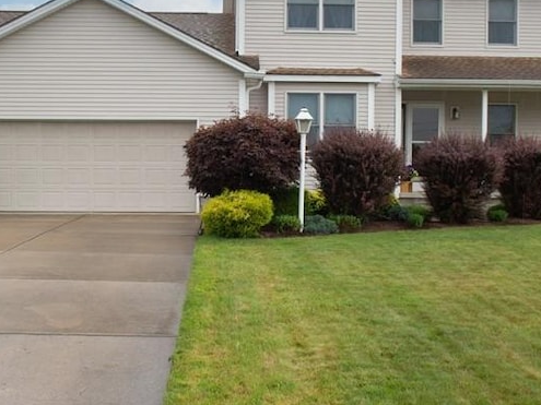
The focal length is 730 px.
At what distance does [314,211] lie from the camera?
45.3 feet

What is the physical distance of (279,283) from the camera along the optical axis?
826 centimetres

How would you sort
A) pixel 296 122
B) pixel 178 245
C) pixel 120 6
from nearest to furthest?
1. pixel 178 245
2. pixel 296 122
3. pixel 120 6

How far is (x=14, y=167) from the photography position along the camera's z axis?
17099 millimetres

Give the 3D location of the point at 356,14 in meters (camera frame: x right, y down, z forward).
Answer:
(2.16, -4.73, 18.73)

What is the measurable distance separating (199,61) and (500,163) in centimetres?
714

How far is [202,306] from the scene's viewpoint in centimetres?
706

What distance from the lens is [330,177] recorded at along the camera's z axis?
1372 centimetres

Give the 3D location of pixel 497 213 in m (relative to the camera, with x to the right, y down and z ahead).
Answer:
(4.58, 0.23, 15.10)

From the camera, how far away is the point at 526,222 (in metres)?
15.3

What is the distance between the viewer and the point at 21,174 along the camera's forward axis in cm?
1710

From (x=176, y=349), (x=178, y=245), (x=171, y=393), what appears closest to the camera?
(x=171, y=393)

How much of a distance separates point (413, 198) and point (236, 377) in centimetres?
1420

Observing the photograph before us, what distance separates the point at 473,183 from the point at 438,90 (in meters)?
6.12

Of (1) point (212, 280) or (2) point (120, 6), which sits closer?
(1) point (212, 280)

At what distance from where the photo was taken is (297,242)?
11.7 meters

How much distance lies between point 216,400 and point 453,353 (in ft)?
6.48

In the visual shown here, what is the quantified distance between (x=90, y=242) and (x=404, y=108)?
11299 millimetres

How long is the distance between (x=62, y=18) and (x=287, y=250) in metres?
9.39

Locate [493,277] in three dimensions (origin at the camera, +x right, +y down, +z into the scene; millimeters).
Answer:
(2542, 866, 8520)

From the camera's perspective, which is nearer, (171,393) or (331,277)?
(171,393)

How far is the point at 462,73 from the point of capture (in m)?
19.1
